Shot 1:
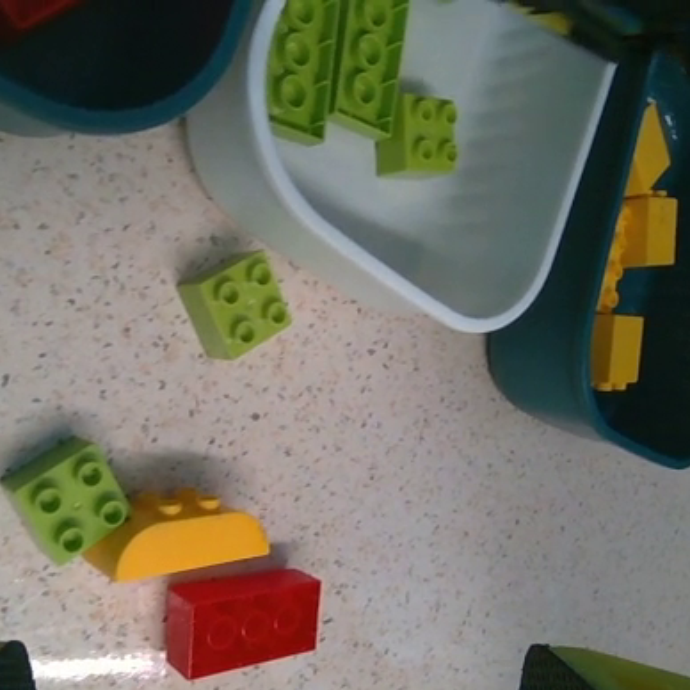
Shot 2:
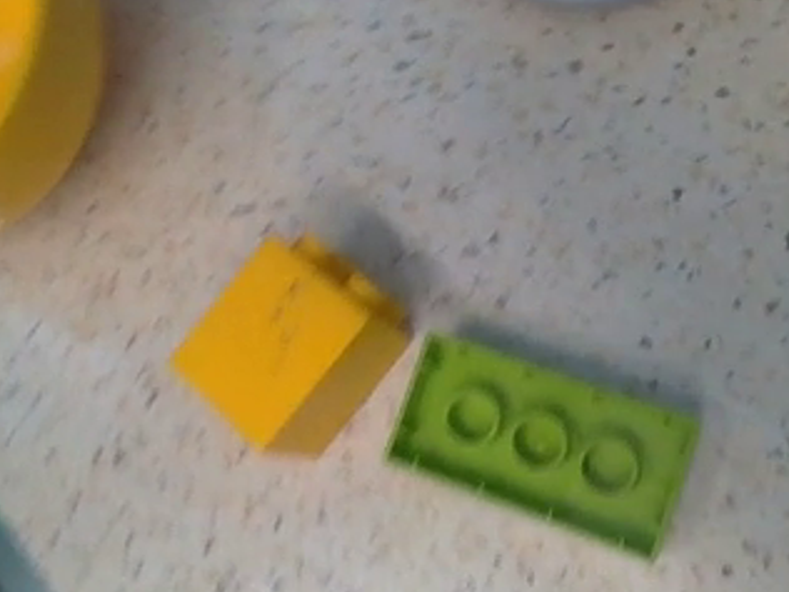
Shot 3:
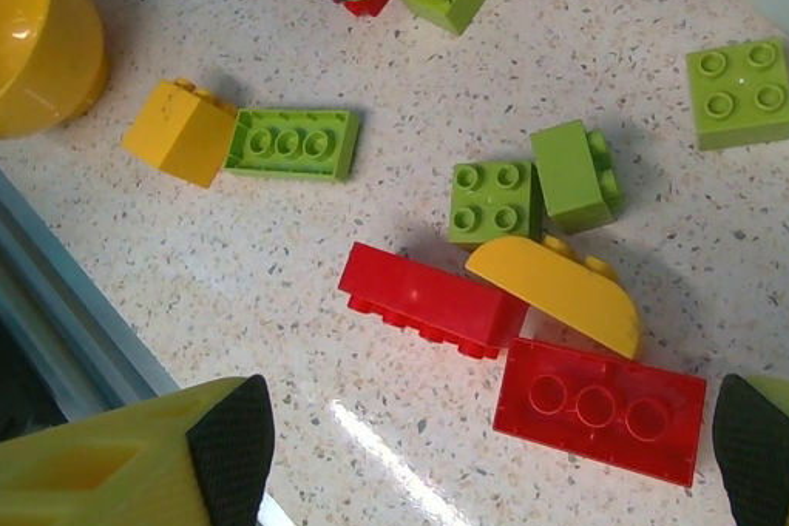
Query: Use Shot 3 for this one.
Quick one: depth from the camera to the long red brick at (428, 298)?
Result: roughly 211 millimeters
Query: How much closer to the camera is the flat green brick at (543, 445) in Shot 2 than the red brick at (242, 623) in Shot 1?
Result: 62 millimeters
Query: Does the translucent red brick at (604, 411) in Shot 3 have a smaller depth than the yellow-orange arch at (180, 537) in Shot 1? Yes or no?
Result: yes
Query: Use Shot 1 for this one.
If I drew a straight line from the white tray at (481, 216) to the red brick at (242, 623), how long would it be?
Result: roughly 211 millimeters
